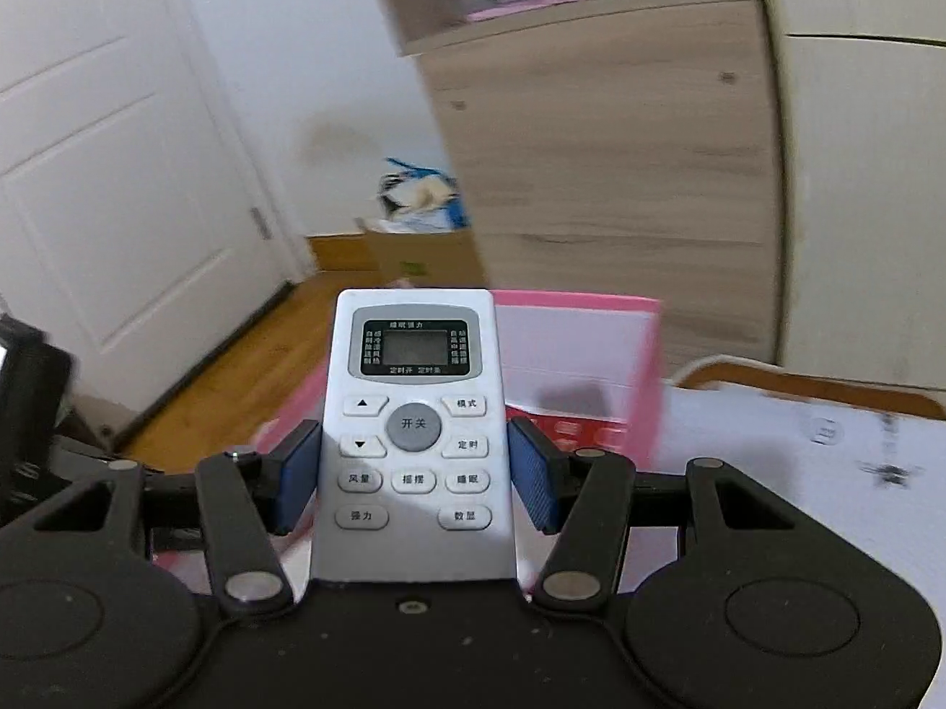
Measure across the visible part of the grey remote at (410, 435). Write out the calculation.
Actual size: about 4.5 cm
Edges: (324, 435), (505, 435)
Size in pixels = 505 - 324 = 181 px
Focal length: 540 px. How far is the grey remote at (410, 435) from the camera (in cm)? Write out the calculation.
Distance = focal length * actual size / size in pixels = 540 * 4.5 / 181 = 13.4 cm
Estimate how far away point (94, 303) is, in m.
1.174
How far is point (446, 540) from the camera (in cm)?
11.1
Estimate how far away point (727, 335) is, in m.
0.644
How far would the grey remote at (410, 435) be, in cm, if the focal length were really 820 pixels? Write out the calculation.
Distance = focal length * actual size / size in pixels = 820 * 4.5 / 181 = 20.4 cm
